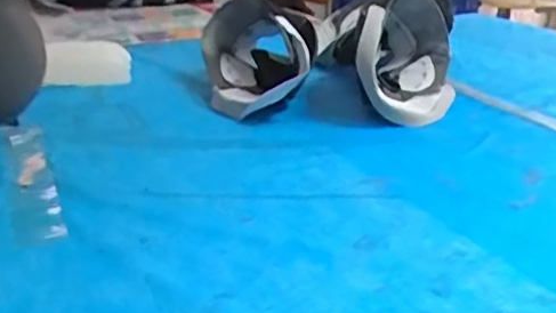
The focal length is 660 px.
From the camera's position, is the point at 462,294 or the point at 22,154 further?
the point at 22,154

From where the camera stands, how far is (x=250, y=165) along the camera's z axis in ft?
2.611

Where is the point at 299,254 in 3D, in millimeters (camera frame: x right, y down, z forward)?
(20, 88, 589)

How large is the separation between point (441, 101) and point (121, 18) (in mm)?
1112

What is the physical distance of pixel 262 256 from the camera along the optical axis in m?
0.578

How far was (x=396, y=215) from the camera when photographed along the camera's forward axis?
637 mm

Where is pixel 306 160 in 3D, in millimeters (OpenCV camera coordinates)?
(34, 5, 775)

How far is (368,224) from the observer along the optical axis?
620 millimetres

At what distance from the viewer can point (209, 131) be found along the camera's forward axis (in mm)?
909

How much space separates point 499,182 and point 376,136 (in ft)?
0.658

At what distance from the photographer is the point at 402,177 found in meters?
0.721

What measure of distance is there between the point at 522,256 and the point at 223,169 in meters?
0.356

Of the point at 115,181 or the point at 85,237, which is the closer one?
the point at 85,237

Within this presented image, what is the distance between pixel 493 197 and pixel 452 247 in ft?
0.387

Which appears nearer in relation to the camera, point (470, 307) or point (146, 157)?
point (470, 307)

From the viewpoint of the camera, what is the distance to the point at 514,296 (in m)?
0.507

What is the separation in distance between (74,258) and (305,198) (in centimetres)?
23.6

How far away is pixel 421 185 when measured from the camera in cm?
70.3

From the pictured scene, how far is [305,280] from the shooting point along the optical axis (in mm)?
549

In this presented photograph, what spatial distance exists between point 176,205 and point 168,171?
3.93 inches

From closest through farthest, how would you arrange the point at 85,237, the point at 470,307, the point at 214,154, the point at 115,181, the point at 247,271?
the point at 470,307 < the point at 247,271 < the point at 85,237 < the point at 115,181 < the point at 214,154

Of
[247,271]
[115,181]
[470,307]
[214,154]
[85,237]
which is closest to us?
[470,307]

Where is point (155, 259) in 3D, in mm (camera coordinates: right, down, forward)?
(-108, 91, 580)
